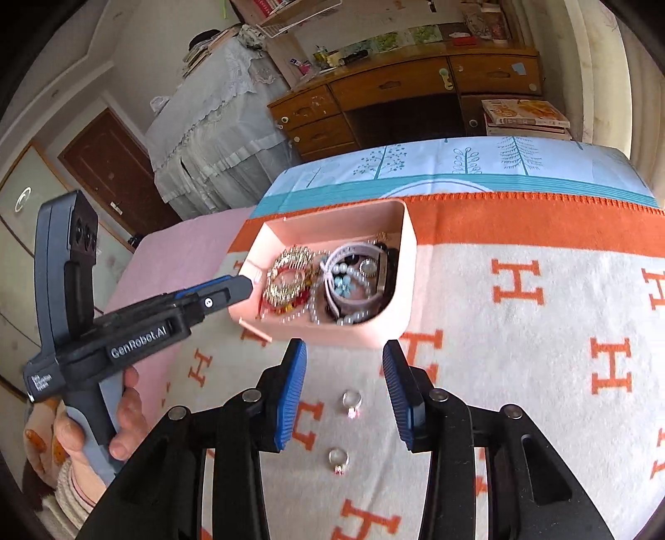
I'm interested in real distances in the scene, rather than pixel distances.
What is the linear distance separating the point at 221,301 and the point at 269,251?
16.2 cm

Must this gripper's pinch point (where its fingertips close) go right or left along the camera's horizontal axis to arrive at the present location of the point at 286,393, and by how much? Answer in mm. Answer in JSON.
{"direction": "left", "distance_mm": 20}

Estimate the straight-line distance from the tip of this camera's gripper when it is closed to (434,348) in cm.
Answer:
9.1

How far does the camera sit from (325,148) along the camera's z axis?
3.738 feet

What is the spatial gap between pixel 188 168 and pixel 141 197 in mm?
1656

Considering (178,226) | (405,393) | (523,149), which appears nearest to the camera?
(405,393)

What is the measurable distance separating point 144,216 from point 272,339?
129.98 inches

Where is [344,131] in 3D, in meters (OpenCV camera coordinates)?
(0.004, -0.710, 1.015)

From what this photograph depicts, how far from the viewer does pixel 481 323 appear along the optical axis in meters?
0.178

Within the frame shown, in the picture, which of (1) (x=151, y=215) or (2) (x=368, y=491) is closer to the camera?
(2) (x=368, y=491)

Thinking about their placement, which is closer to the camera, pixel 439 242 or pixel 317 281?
pixel 439 242

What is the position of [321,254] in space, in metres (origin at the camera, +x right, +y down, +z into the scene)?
(-0.025, -0.037, 0.292)

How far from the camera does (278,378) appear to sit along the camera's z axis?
0.084 m

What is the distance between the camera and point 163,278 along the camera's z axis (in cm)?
84.6

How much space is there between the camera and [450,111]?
0.811m

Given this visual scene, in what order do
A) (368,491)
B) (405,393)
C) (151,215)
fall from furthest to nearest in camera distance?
(151,215), (368,491), (405,393)

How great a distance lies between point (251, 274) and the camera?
281 millimetres

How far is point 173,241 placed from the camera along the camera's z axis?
1012 mm

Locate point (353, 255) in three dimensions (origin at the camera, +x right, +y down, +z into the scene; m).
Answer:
(0.010, -0.031, 0.255)

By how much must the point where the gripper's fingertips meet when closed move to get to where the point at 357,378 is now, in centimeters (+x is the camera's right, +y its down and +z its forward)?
(1.0, 3.9, 7.0)

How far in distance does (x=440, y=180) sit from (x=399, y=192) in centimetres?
5.6

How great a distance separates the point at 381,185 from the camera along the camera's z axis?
327 mm

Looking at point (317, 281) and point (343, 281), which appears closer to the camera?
point (343, 281)

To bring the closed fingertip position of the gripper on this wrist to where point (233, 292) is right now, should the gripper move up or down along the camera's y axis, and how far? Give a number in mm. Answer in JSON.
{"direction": "up", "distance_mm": 32}

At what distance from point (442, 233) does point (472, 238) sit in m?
0.032

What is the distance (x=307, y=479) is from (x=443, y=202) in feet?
1.006

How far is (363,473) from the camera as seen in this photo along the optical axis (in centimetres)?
15.3
